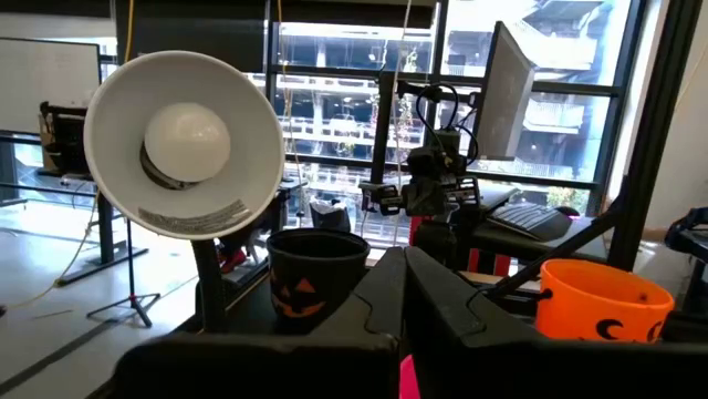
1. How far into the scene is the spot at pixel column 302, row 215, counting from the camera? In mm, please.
3198
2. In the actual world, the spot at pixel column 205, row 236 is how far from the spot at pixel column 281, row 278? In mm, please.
318
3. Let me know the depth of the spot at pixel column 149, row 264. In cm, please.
285.6
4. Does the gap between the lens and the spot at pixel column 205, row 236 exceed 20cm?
yes
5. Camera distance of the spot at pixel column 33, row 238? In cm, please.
310.4
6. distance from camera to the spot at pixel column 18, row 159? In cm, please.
342.0
